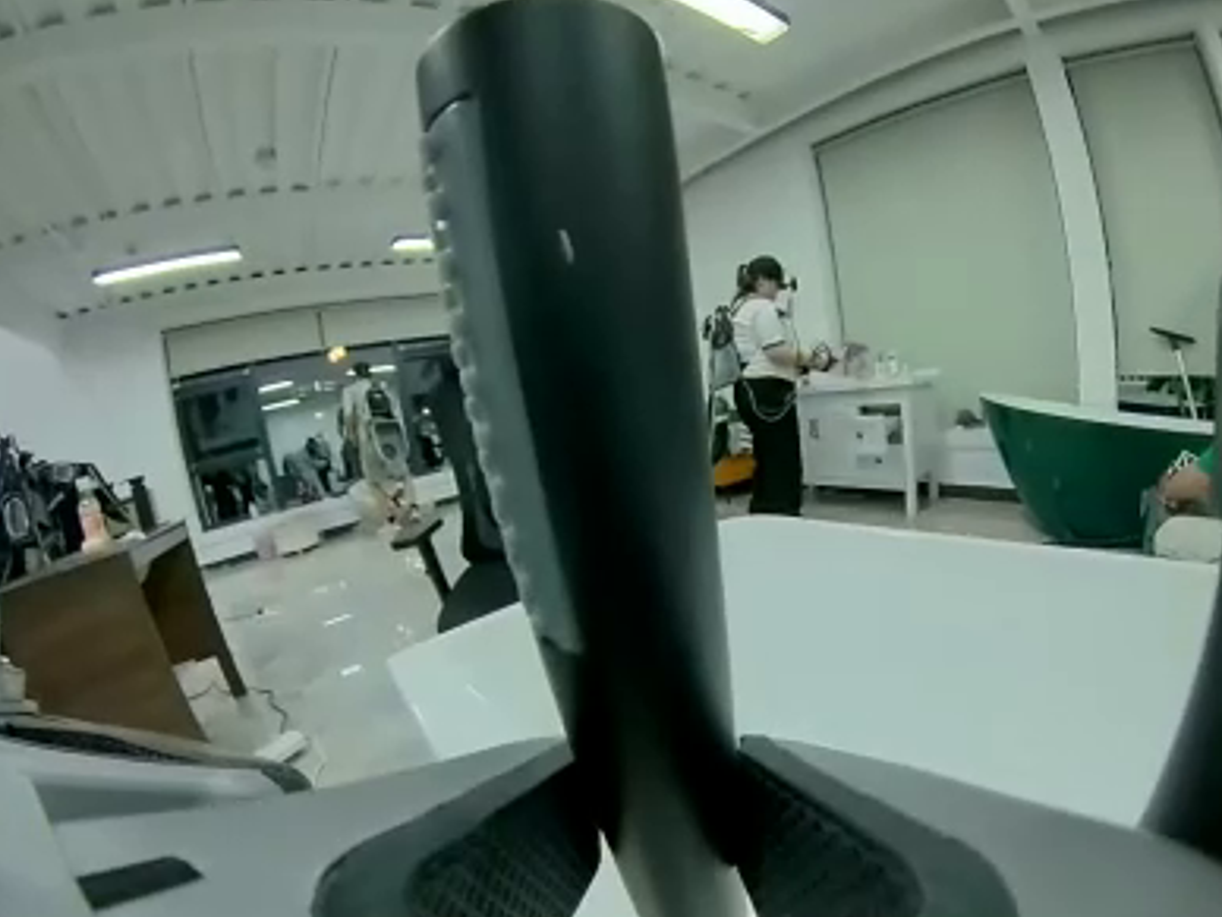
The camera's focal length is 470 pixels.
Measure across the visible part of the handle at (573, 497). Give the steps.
Physical size ~ 3.0 cm
Endpoints: (496, 508), (705, 480)
Size in pixels = sqrt((705 - 496)**2 + (508 - 480)**2) = 211 px
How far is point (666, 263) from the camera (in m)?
0.06
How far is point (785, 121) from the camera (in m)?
2.73
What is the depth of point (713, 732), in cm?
7.0
